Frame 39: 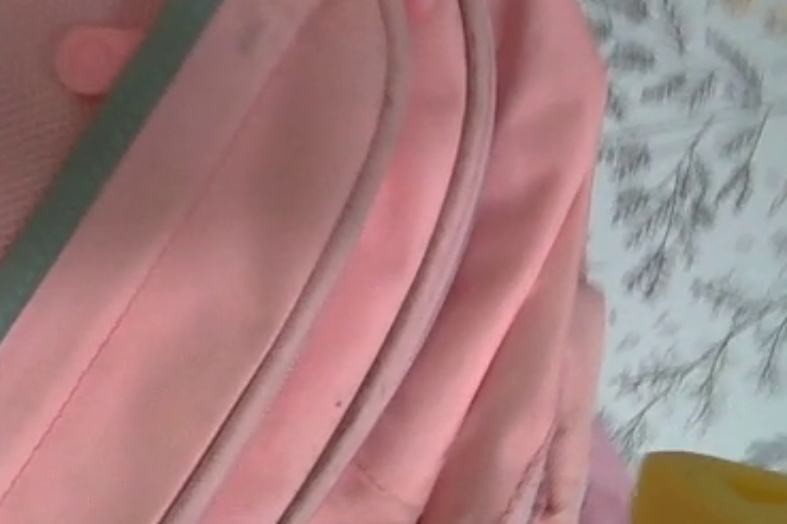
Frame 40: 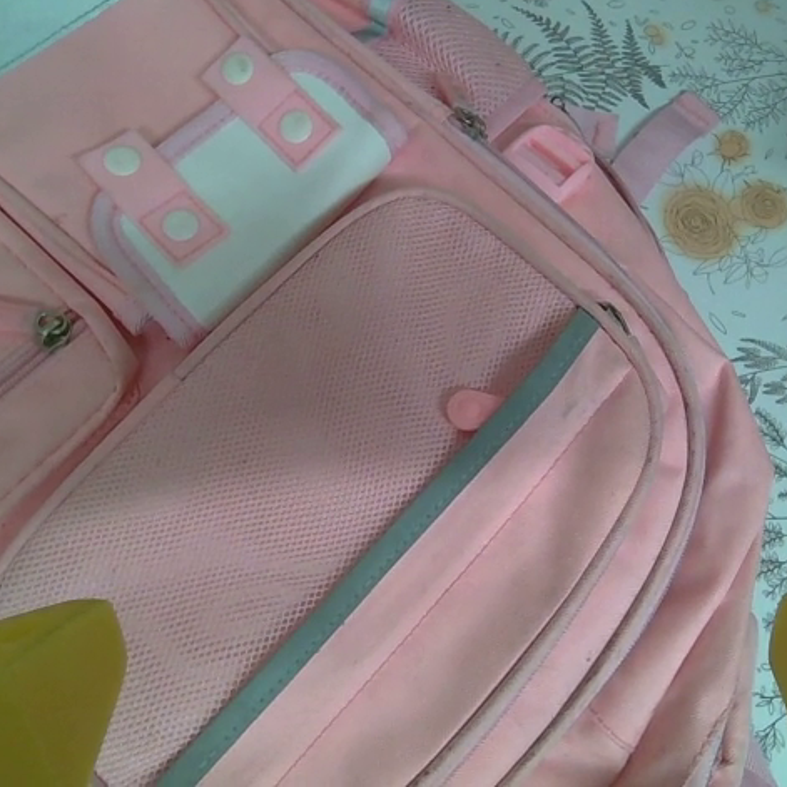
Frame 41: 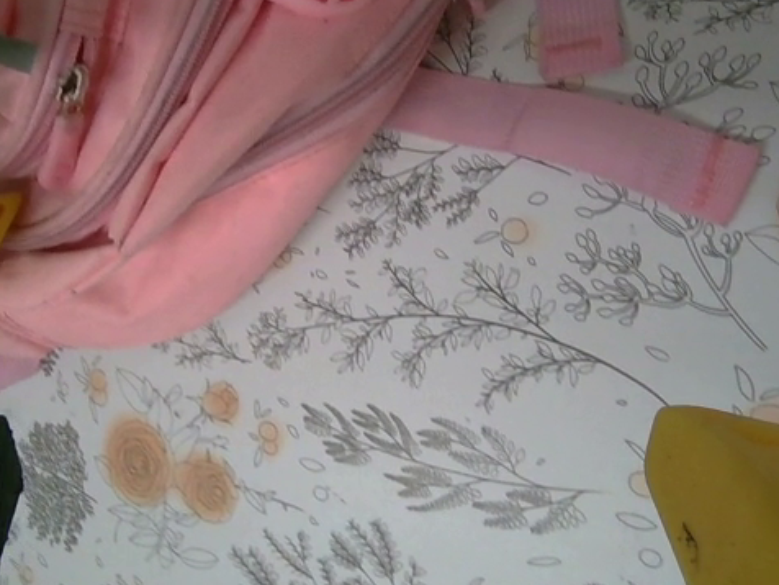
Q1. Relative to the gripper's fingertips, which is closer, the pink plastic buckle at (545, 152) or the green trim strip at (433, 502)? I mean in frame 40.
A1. green trim strip

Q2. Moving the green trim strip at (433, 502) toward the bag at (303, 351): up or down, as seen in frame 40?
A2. up

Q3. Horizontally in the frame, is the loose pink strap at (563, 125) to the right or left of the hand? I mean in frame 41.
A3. right

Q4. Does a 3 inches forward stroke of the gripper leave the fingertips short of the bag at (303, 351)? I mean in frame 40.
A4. Yes.

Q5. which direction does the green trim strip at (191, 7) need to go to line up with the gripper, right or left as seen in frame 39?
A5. right

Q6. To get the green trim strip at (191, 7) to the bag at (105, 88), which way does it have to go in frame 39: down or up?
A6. down

